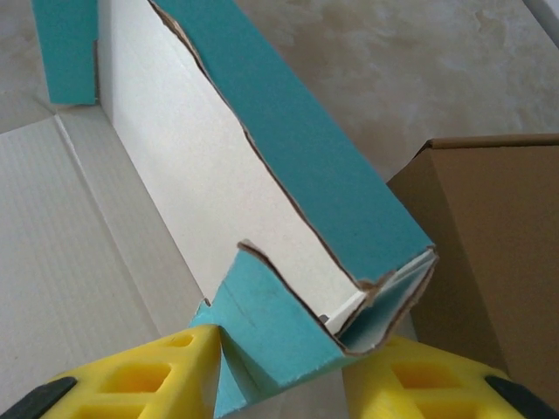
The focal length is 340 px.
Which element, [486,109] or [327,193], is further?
[486,109]

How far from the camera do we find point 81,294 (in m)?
0.172

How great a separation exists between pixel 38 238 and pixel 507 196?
242 millimetres

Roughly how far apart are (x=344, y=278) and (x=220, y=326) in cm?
4.6

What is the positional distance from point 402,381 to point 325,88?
225 mm

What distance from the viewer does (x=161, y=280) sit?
18.0cm

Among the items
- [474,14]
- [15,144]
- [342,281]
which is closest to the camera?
[342,281]

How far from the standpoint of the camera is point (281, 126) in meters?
0.076

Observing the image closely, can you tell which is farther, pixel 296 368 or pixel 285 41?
pixel 285 41

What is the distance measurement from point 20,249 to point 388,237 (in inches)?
7.60

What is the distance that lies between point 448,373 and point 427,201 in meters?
0.122

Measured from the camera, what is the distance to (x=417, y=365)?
71 millimetres

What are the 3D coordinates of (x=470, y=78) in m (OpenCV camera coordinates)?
(0.157, -0.111, 0.280)

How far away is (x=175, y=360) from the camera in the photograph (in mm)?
71

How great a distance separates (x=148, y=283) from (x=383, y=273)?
148 mm

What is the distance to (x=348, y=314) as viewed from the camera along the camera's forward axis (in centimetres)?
6.2

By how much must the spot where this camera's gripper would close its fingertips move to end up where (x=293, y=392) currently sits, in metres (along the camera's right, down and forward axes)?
(0.006, 0.051, 0.072)

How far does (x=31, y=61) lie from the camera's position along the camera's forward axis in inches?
9.21

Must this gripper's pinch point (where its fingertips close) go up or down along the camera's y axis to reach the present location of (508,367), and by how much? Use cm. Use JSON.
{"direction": "down", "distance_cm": 2.5}

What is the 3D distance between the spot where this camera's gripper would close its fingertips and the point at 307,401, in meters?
0.090

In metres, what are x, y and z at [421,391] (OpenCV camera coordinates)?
(0.025, 0.032, 0.060)

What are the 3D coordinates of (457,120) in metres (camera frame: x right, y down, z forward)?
(0.134, -0.070, 0.258)

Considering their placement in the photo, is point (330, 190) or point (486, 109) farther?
point (486, 109)

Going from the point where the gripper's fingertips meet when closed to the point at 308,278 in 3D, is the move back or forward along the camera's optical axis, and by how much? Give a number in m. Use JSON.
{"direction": "back", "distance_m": 0.025}

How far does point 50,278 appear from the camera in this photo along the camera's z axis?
6.85 inches

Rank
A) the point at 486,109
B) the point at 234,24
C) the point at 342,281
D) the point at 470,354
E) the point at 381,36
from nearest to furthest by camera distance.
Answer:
the point at 342,281 → the point at 234,24 → the point at 470,354 → the point at 486,109 → the point at 381,36

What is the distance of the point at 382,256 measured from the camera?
64mm
